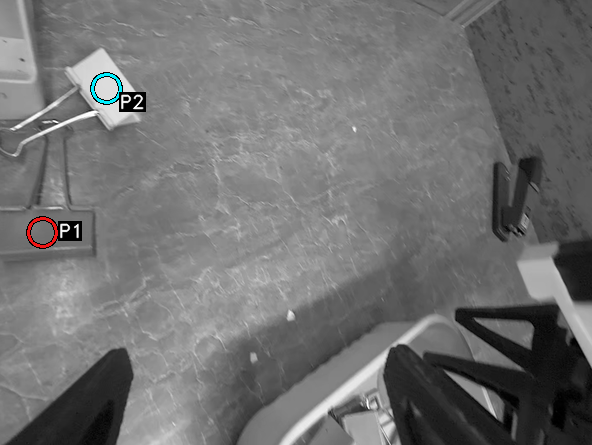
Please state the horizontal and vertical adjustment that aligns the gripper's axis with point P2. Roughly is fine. Roughly 118mm to the left and 60mm up.
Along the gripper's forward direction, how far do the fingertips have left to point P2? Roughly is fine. 170mm ahead.
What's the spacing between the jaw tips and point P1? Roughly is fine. Looks like 161mm.
